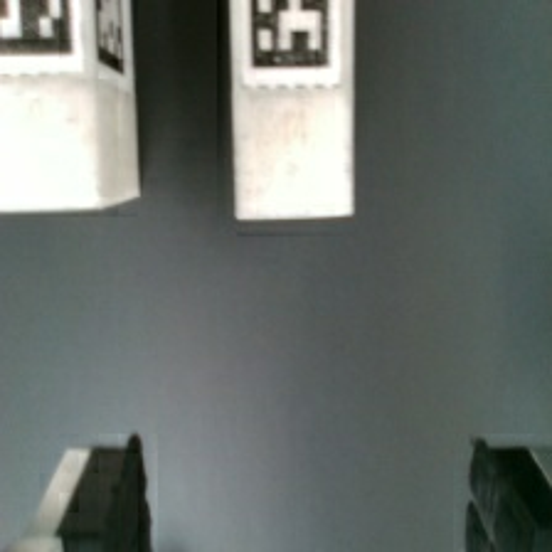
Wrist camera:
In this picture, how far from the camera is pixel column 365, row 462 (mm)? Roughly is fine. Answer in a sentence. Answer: The distance from the camera to pixel column 365, row 462 comes out to 141 mm.
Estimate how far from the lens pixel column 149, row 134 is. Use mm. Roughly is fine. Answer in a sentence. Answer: Pixel column 149, row 134 appears at a camera distance of 129 mm.
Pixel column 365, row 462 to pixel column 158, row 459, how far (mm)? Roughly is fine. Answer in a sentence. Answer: Measured in 3D, the distance from pixel column 365, row 462 to pixel column 158, row 459 is 74 mm.
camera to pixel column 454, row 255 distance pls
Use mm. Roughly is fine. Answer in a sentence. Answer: Pixel column 454, row 255 sits 136 mm from the camera.
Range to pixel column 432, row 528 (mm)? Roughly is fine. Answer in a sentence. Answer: Measured from the camera, pixel column 432, row 528 is 144 mm away.
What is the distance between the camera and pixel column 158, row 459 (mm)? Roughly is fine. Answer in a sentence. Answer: From where the picture was taken, pixel column 158, row 459 is about 139 mm away.
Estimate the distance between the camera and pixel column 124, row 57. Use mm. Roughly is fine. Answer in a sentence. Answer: Along the camera's viewing axis, pixel column 124, row 57 is 120 mm out.
